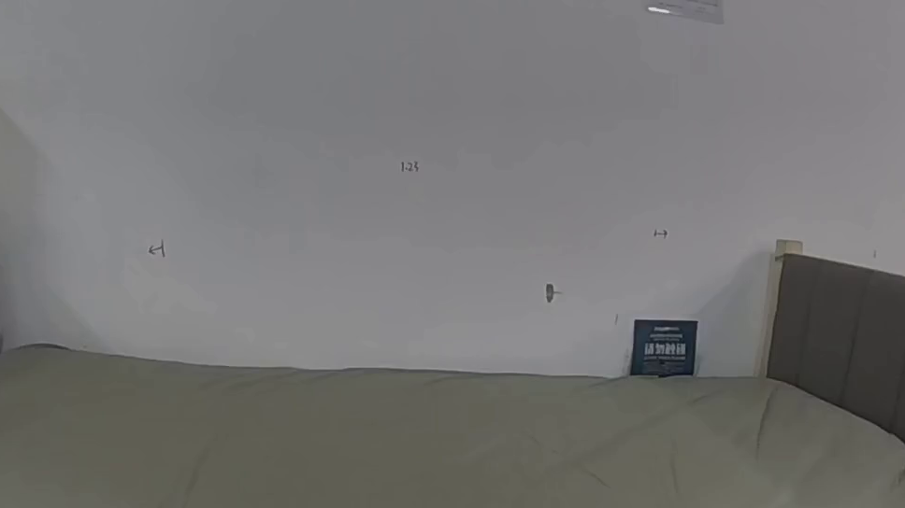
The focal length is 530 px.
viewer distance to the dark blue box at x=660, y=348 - 1.260 meters.
